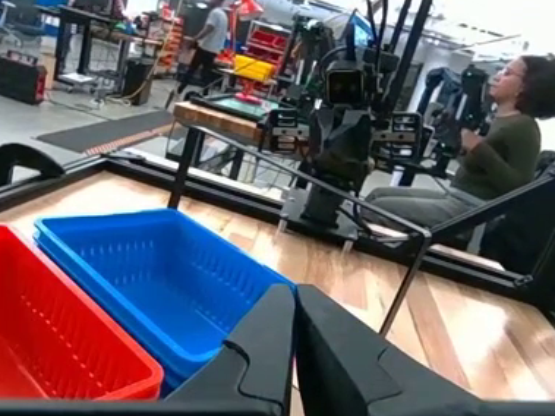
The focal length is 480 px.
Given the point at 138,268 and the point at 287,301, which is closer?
the point at 287,301

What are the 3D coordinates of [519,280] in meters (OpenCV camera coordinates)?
(0.395, 0.120, 0.789)

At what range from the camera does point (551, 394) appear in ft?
1.671

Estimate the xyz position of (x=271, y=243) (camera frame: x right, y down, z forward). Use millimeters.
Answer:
(-10, 53, 695)

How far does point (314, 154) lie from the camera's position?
2.121 feet

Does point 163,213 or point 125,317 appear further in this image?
point 163,213

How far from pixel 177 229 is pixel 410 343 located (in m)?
0.309

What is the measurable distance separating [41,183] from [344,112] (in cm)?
41.0

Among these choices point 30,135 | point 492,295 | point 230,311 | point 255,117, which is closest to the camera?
point 230,311

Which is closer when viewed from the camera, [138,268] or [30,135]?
[138,268]

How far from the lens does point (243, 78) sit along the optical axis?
2155 millimetres

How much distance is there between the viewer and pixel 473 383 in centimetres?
48.6

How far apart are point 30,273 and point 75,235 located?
56mm

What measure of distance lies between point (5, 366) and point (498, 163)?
5.917 feet

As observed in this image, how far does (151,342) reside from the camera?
0.682 ft

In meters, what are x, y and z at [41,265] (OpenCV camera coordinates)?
(-0.125, 0.031, 0.243)

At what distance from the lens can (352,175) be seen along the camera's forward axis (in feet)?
2.132

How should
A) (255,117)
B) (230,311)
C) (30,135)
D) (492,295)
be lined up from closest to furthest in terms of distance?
(230,311) < (492,295) < (255,117) < (30,135)

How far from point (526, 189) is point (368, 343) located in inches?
29.45

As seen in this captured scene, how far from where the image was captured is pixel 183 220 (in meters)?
0.363

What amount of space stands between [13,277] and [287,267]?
0.406 meters

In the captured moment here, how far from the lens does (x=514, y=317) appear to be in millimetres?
691

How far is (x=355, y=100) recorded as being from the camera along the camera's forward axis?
0.607 metres
